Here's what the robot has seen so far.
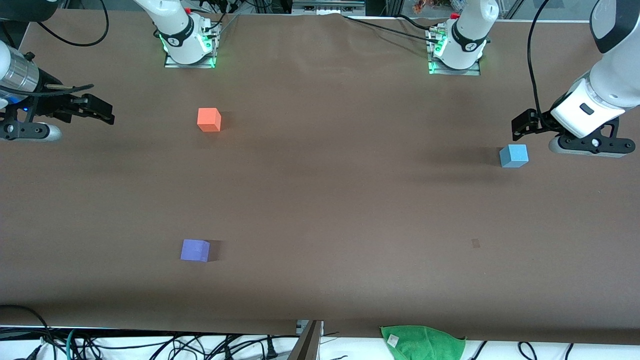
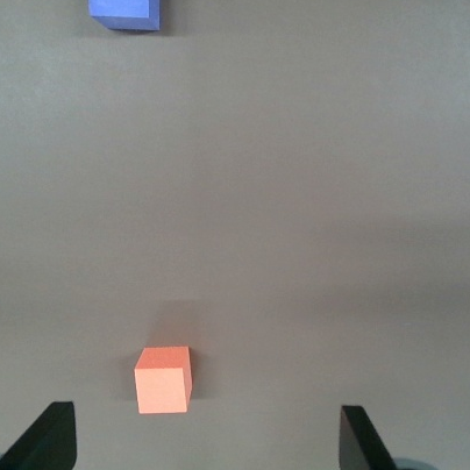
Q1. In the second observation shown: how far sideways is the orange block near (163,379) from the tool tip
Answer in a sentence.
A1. Centering the tool tip on the orange block near (163,379) calls for a sideways translation of 8.2 cm to the left.

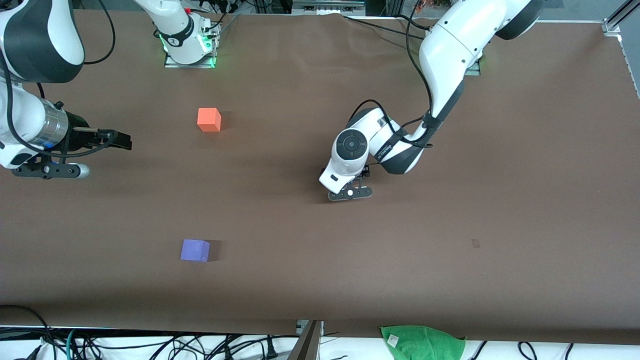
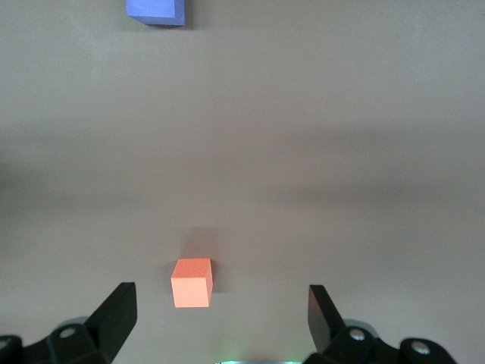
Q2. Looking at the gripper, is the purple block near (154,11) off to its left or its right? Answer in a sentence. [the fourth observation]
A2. Aligning the TCP with the purple block near (154,11) requires a shift to the left.

